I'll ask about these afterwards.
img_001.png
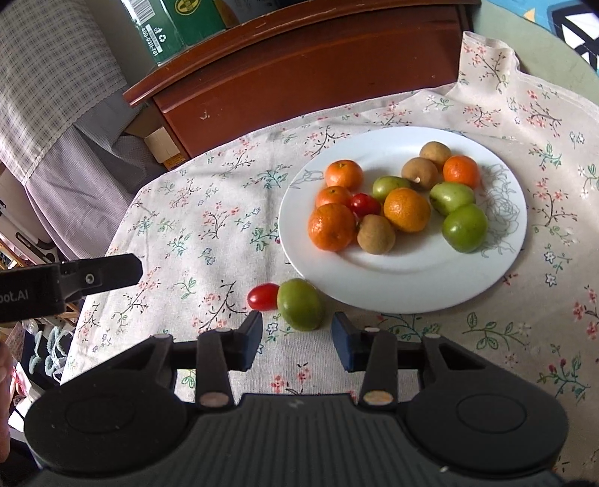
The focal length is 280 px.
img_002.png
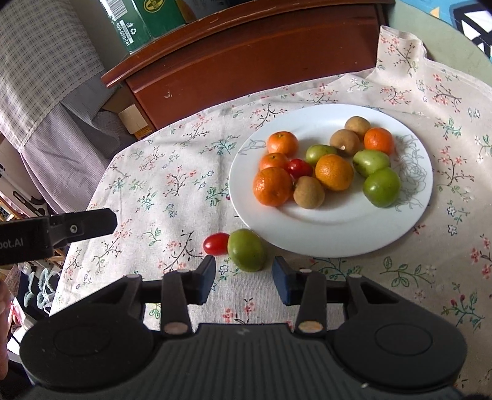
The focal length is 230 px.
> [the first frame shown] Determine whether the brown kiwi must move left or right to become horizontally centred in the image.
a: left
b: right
a
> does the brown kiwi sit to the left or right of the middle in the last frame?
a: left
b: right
b
